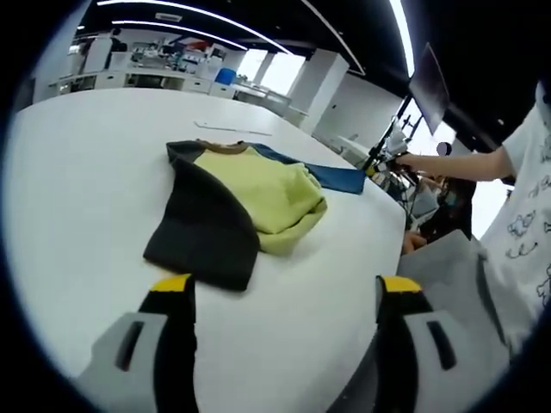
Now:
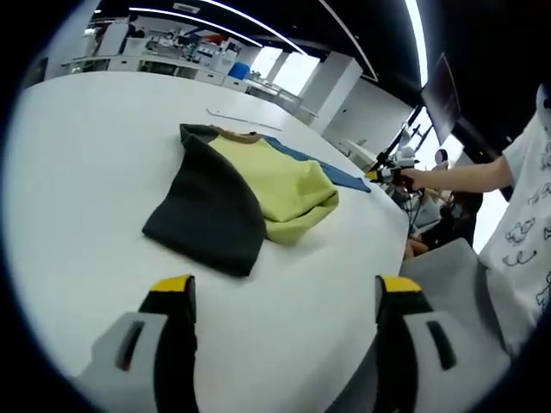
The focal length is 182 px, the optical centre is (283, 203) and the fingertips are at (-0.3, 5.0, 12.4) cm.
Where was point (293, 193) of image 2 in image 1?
[282, 202]
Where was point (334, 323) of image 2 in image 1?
[333, 328]
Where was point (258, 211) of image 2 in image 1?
[250, 225]
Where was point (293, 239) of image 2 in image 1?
[287, 249]
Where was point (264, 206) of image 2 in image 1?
[256, 219]
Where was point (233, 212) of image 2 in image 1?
[226, 229]
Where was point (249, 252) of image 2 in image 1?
[244, 266]
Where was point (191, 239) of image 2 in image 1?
[189, 260]
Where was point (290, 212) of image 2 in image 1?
[281, 223]
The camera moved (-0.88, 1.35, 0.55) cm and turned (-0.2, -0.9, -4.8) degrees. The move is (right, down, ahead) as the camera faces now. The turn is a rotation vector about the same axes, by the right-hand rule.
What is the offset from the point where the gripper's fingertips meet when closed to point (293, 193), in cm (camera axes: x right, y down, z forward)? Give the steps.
In image 1: (282, 202)
Lens distortion: small
Without the rotation = (282, 202) rotated by (0.2, 0.9, 4.8) degrees = (285, 201)
Shift in x = 285 - 293 = -8 px, too small to triangulate
Depth by eye: about 27.6 cm
Right of the camera = (x - centre x) * depth / focal length = (293 - 283) * 27.6 / 182 = 1.5 cm
Down from the camera = (y - centre y) * depth / focal length = (193 - 203) * 27.6 / 182 = -1.5 cm
Offset = (right, down, depth) - fingertips = (1.5, -1.5, 27.6) - (-0.3, 5.0, 12.4) = (1.8, -6.5, 15.2) cm
Between the fingers? no
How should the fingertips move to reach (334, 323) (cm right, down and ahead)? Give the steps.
In image 1: (333, 328)
Lens distortion: too large to triangulate
Depth by eye: about 15.4 cm
Right of the camera: about 5.3 cm
Down from the camera: about 12.6 cm
Offset = (right, down, depth) - fingertips = (5.3, 12.6, 15.4) - (-0.3, 5.0, 12.4) = (5.6, 7.6, 3.0) cm
Between the fingers? no
